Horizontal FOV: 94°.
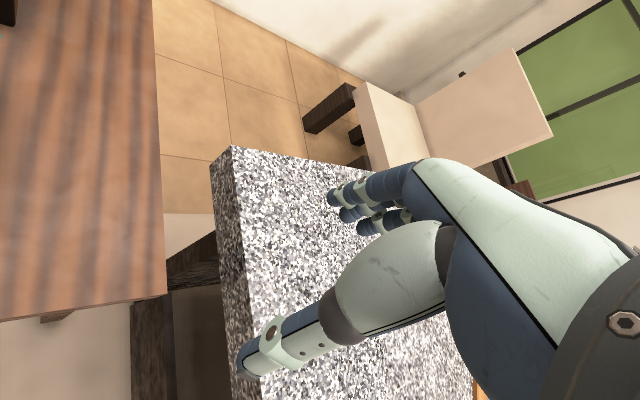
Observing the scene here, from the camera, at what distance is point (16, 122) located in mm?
260

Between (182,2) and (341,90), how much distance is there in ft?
3.062

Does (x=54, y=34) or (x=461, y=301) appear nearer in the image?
(x=461, y=301)

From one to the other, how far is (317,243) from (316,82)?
6.442ft

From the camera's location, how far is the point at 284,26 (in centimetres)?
195.4

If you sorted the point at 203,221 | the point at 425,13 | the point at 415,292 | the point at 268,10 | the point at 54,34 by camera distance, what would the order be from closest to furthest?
the point at 415,292
the point at 54,34
the point at 203,221
the point at 268,10
the point at 425,13

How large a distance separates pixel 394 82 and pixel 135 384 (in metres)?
2.788

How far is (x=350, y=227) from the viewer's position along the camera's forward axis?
43.6 centimetres

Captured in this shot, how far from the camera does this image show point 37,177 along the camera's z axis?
25.7 cm

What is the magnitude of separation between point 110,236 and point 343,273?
27.4 centimetres

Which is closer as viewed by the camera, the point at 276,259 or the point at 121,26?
the point at 276,259

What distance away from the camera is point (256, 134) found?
1.586 m

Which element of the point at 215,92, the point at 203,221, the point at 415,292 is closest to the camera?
the point at 415,292

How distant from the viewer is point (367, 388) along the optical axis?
35.7cm

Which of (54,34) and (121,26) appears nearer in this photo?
(54,34)

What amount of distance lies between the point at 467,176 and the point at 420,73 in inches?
117.61

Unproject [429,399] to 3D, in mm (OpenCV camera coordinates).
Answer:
(156, 284, 426)

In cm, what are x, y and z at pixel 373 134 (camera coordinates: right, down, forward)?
(27.2, -33.3, 152.3)

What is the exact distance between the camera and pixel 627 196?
1.802 meters

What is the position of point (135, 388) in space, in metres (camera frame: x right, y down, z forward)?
(-0.482, 0.492, 0.782)

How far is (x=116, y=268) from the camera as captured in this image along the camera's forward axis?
27.3 centimetres

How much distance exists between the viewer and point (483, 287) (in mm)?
60

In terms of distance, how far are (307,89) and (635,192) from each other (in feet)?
6.879
